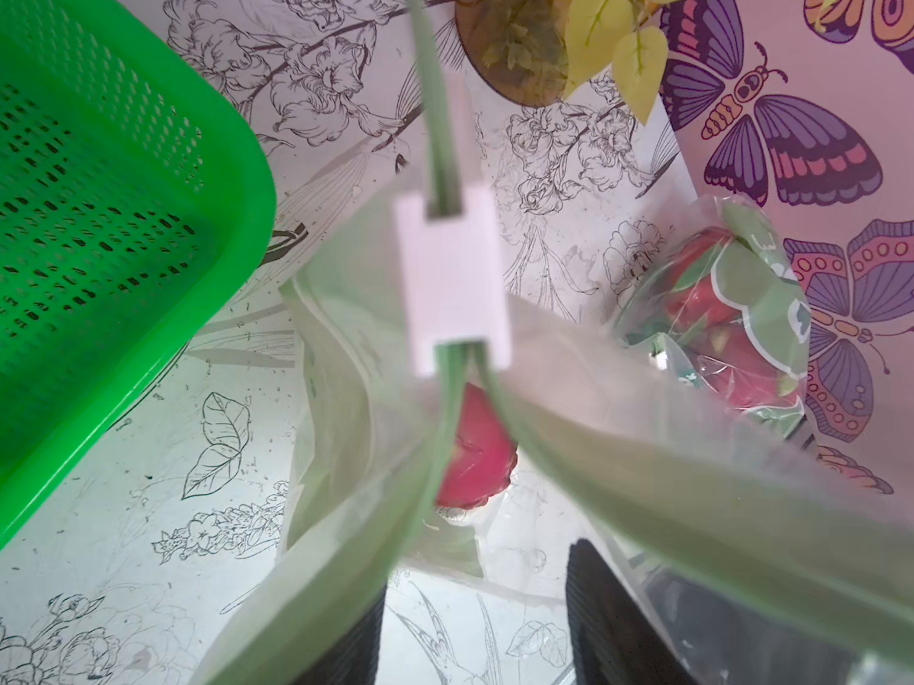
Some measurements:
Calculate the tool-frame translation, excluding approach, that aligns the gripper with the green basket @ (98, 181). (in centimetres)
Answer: left: 24.6; up: 5.1
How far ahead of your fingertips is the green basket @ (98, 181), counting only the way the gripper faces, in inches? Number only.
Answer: 8.4
